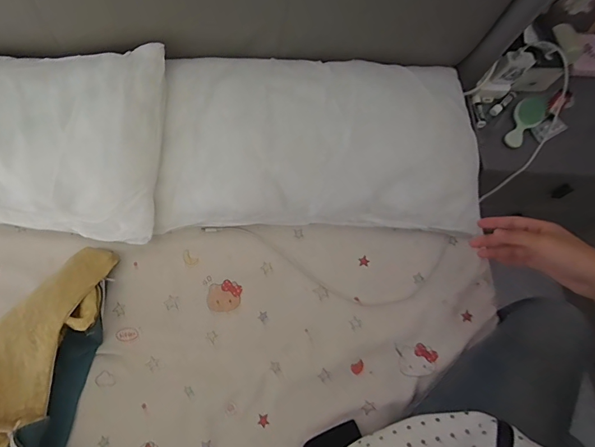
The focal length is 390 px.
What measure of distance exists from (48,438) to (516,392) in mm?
604

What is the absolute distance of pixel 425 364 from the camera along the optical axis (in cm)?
60.6

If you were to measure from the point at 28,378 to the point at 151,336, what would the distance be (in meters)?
0.164

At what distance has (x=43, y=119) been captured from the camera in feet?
1.757

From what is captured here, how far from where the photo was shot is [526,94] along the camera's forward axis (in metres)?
0.844

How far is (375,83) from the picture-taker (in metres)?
0.633

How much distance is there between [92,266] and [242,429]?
312 millimetres

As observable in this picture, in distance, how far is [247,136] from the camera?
0.573 m

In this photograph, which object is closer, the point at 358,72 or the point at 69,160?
the point at 69,160

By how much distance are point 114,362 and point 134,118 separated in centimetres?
35.6

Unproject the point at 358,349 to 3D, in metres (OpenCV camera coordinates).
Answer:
(0.086, 0.185, 0.610)

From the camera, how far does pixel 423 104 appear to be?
2.097 feet

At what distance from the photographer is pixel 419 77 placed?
65.7 cm

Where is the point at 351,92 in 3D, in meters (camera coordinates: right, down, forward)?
(0.082, -0.204, 0.626)

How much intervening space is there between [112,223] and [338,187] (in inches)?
13.45

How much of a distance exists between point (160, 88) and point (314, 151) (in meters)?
0.257

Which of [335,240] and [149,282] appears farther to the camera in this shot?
[335,240]

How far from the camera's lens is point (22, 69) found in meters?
0.558

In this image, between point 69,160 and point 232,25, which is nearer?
point 69,160

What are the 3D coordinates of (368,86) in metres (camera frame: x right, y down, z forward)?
(0.107, -0.215, 0.630)

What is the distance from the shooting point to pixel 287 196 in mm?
610
